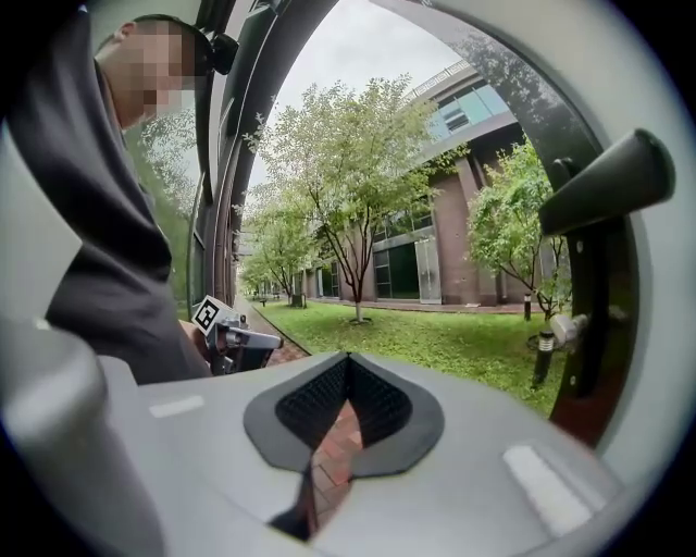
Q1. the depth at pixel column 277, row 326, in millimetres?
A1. 4338 millimetres.

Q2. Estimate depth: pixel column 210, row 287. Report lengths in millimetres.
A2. 2195 millimetres.

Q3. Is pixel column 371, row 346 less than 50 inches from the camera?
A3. No.

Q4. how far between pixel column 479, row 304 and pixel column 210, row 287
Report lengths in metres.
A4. 6.931 metres.

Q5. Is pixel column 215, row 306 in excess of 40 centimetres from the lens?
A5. No.

